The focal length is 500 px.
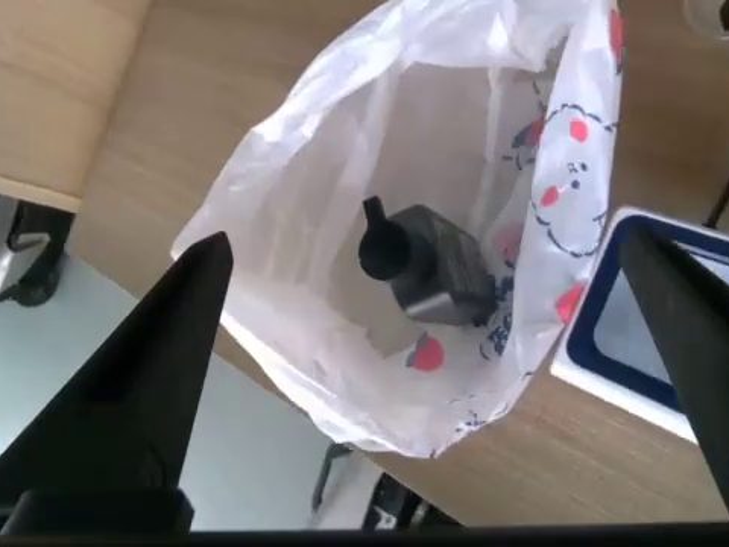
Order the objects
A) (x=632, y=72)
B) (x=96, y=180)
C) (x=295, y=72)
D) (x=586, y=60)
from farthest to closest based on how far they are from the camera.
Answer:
(x=96, y=180)
(x=295, y=72)
(x=632, y=72)
(x=586, y=60)

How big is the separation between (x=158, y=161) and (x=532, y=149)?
41.1 cm

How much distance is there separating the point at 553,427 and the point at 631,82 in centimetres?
22.5

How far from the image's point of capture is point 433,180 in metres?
0.36

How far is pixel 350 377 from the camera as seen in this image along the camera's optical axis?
1.100 ft

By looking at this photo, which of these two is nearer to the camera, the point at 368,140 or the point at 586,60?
the point at 586,60

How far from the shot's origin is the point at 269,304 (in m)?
0.36

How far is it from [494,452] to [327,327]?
0.14m

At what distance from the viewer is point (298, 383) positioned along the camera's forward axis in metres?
0.31

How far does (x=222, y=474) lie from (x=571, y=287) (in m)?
1.36

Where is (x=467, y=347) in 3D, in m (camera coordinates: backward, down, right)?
(-0.336, 0.050, 0.069)

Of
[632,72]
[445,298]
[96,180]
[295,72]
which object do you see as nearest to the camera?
[445,298]

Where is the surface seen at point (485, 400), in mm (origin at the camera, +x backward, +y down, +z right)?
(-283, 73, 69)

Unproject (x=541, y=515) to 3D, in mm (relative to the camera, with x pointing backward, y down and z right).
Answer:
(-309, 153, 111)

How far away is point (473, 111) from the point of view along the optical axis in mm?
345

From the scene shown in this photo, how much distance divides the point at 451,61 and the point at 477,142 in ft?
0.19

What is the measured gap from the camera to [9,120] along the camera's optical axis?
0.54 meters

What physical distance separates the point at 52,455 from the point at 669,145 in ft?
1.10

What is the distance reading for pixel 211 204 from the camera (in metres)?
0.35

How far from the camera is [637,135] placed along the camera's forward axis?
12.03 inches

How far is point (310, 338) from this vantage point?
351 millimetres

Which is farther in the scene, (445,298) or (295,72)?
(295,72)

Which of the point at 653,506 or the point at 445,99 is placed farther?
the point at 445,99
